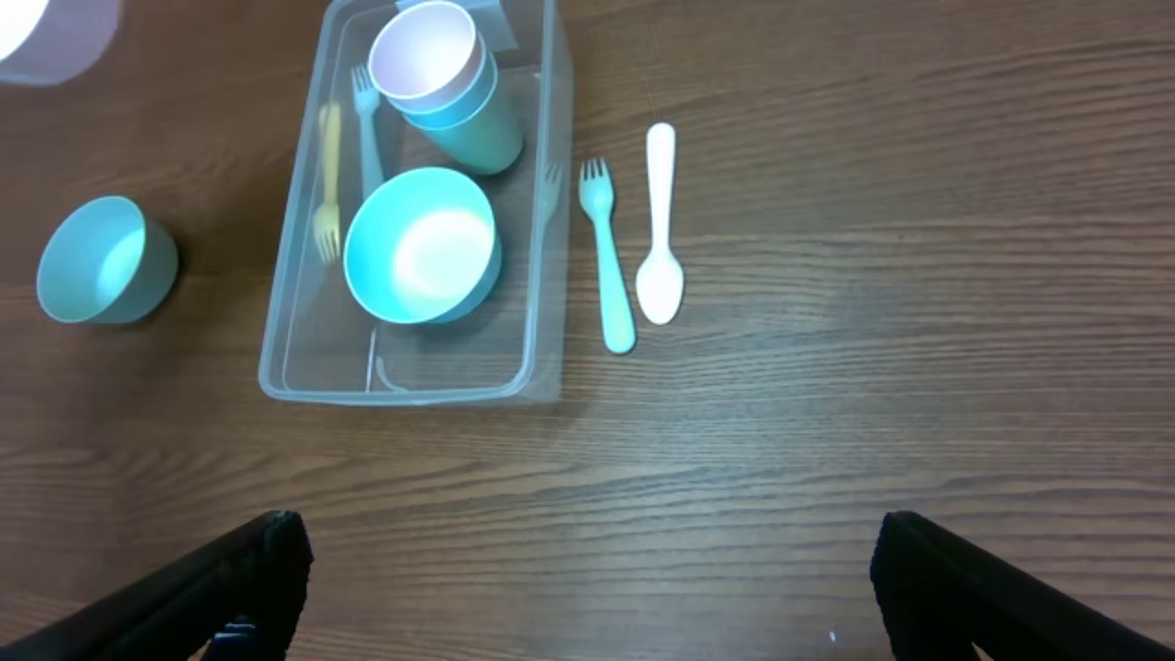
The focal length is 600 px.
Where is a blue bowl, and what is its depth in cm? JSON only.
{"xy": [423, 250], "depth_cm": 46.7}
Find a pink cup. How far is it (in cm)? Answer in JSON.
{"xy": [426, 56], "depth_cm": 39.2}
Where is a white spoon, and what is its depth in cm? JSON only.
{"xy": [658, 276], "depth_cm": 42.5}
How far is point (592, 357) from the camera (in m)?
0.426
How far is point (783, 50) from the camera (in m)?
0.455
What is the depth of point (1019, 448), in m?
0.342
